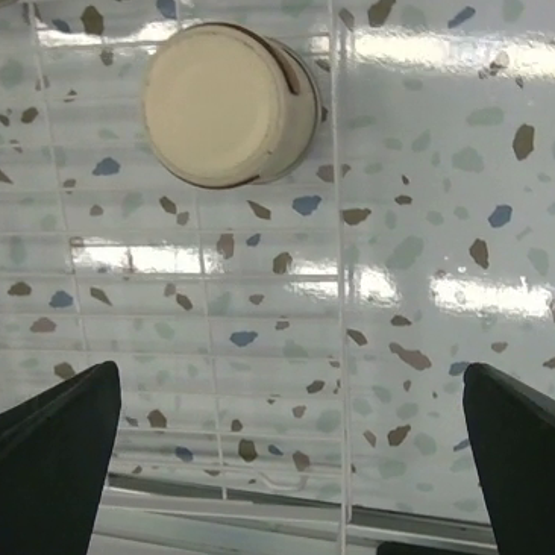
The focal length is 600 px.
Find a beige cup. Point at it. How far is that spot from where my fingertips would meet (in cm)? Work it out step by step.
Where the fingertips would meet: at (290, 378), depth ≈ 14.9 cm
Beige cup: at (231, 100), depth ≈ 24.3 cm
Ahead = object depth - fingertip depth = 24.3 - 14.9 = 9.4 cm
Right of the fingertips ≈ -2.5 cm
Down from the fingertips ≈ -10.2 cm
Straight-line distance = sqrt(ahead^2 + right^2 + down^2) = sqrt(9.4^2 + (-2.5)^2 + (-10.2)^2) = 14.1 cm
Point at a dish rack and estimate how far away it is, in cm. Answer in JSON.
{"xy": [87, 258], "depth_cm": 41.5}
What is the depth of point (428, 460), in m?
0.42
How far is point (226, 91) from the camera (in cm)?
24.3
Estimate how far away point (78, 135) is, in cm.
39.0
